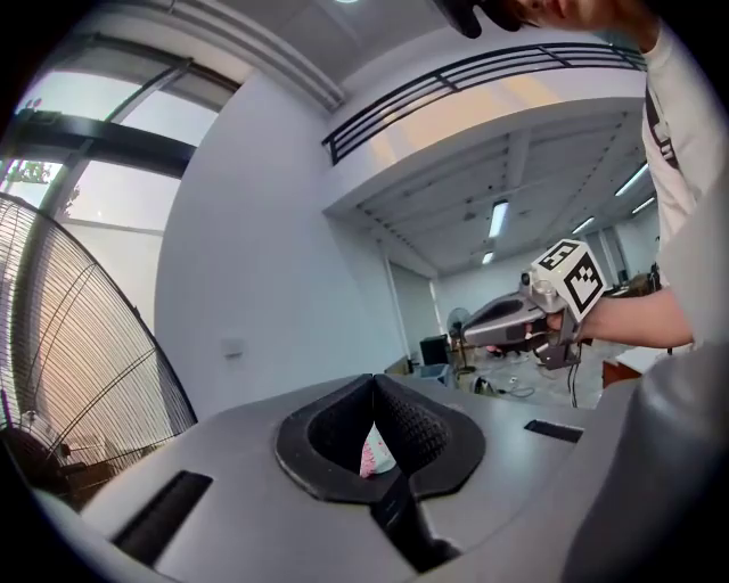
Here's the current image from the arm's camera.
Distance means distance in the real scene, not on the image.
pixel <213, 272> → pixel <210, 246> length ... 0.5 feet
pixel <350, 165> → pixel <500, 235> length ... 12.8 feet
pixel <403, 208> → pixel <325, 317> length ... 6.2 feet
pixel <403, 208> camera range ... 7.5 feet
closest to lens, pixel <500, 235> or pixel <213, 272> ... pixel <213, 272>
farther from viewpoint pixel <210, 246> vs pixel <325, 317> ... pixel <325, 317>
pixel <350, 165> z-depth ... 4.8 feet
